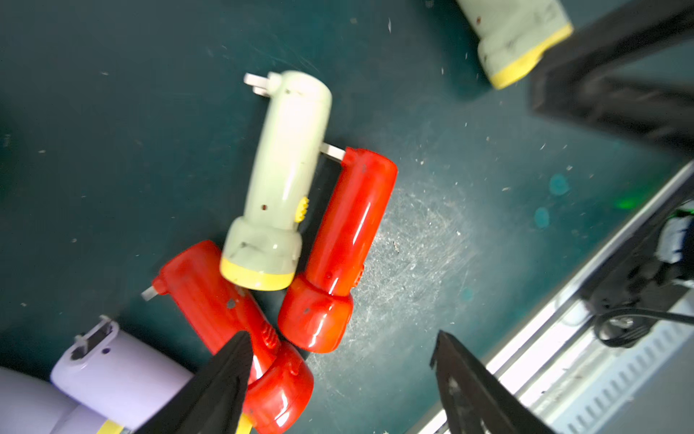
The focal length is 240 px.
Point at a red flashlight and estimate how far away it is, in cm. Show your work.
Location: (316, 309)
Edge pixels: (303, 348), (372, 152)
Span in pixels = √((372 - 303)² + (348 - 152)²) = 208 px
True span ≈ 11.7 cm
Depth = focal length × true span / span in pixels = 240 × 11.7 / 208 = 13.5 cm
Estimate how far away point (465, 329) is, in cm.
20.7
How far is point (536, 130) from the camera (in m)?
0.19
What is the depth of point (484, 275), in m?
0.20
